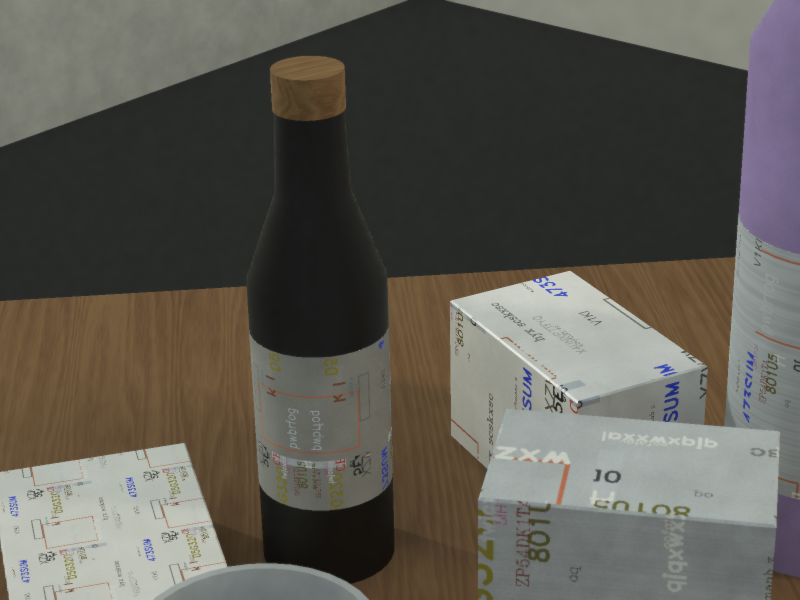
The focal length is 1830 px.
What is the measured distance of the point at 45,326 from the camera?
1046 millimetres

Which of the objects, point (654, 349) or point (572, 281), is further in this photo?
point (572, 281)

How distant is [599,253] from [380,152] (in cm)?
57.0

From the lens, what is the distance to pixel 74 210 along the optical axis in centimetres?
308.6

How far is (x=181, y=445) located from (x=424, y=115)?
8.694ft

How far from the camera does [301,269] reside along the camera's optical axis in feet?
2.455

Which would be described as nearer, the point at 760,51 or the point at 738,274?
the point at 760,51

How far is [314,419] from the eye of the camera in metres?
0.773

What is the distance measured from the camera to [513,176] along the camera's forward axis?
318.0 centimetres

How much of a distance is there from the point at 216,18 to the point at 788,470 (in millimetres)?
3014

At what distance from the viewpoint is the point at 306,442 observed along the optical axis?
30.65 inches

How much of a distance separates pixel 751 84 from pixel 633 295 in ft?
1.081

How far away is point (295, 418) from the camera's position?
0.775 meters

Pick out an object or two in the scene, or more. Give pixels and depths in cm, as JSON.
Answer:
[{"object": "bottle", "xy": [320, 343], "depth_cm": 75.7}]

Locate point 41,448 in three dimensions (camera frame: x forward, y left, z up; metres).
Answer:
(0.924, 0.181, -0.075)

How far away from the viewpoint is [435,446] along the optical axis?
0.917m

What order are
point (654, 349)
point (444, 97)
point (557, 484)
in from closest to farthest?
point (557, 484)
point (654, 349)
point (444, 97)

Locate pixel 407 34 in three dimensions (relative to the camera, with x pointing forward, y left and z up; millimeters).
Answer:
(3902, -16, 566)
